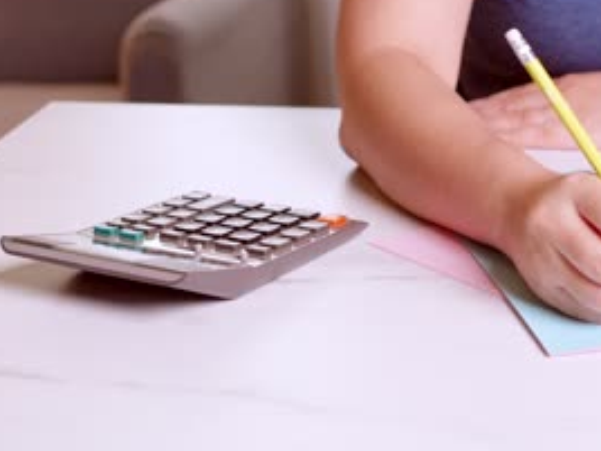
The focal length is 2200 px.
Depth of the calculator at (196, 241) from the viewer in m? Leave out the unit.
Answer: 1.082
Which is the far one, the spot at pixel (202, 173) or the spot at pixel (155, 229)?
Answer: spot at pixel (202, 173)
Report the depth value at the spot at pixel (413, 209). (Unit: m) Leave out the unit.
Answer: 1.186
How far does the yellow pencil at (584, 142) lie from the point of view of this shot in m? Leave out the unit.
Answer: 1.081
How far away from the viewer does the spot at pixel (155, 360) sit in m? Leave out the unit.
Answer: 1.001
